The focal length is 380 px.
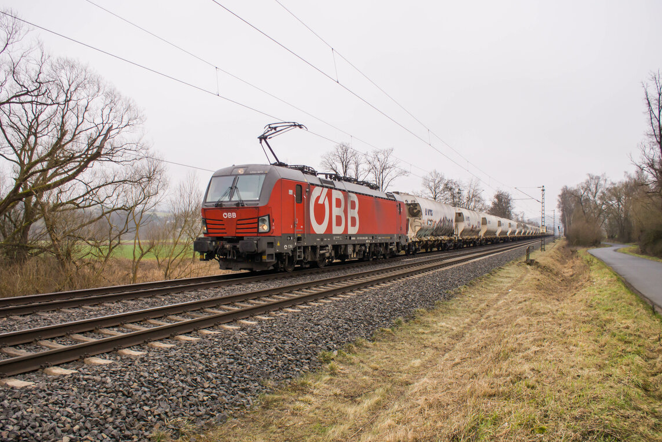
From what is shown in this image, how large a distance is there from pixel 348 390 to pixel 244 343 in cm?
168

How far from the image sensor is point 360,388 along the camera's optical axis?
4.73m

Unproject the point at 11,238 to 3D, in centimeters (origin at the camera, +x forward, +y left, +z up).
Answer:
(1416, 1205, -67)

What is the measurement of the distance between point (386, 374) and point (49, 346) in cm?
455

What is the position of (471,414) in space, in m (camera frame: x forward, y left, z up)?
(3.20, -1.18, -1.61)

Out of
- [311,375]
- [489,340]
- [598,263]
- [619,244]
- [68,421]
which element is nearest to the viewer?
[68,421]

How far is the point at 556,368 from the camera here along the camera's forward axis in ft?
13.4

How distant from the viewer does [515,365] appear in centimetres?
442

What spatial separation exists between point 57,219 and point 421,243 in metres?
21.6

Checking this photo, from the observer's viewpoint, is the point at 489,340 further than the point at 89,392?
Yes

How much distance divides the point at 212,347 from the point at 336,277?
6.83 metres

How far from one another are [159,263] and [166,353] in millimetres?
14804

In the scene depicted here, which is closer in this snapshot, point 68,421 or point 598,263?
point 68,421

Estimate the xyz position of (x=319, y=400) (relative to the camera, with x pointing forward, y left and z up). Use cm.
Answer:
(429, 13, -203)

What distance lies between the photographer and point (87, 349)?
4.67m

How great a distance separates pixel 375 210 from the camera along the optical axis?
18243 mm

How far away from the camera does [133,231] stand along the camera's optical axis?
16.3m

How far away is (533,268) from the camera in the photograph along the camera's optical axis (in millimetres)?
18840

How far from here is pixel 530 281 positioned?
13.6m

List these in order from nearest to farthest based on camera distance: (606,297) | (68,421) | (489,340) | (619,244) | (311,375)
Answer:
1. (68,421)
2. (311,375)
3. (489,340)
4. (606,297)
5. (619,244)

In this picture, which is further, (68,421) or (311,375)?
(311,375)

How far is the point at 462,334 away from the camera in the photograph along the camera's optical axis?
24.0 feet

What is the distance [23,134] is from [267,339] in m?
15.8
